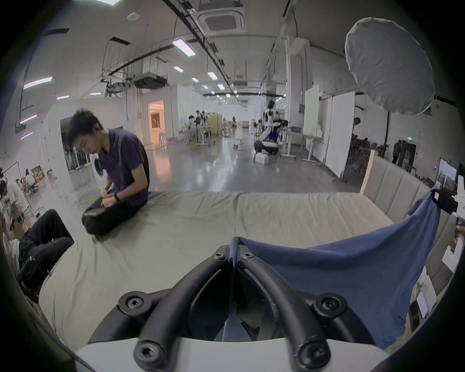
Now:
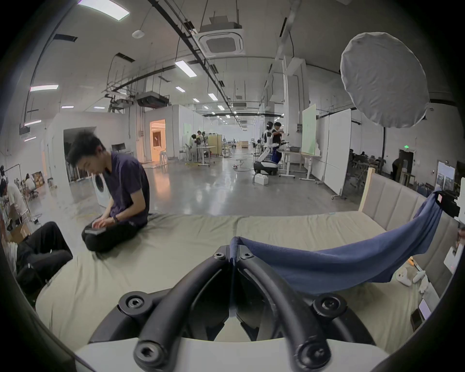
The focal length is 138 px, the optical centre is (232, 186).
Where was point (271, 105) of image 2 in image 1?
[273, 84]
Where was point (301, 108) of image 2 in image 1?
[303, 88]
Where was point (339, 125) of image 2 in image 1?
[342, 107]
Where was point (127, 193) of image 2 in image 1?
[127, 169]
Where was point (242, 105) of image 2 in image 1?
[242, 84]
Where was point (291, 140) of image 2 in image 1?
[293, 121]
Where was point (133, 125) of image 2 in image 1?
[131, 108]
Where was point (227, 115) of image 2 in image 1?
[228, 95]
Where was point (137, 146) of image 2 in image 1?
[135, 129]
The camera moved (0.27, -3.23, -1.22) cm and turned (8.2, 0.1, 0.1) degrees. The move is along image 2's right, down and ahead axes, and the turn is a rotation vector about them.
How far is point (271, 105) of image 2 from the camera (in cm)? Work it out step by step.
In image 1: (273, 84)
Lens distortion: too large to triangulate
Depth ≈ 609.1 cm
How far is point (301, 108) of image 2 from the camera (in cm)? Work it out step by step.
In image 1: (303, 88)
Lens distortion: too large to triangulate
Depth ≈ 469.5 cm
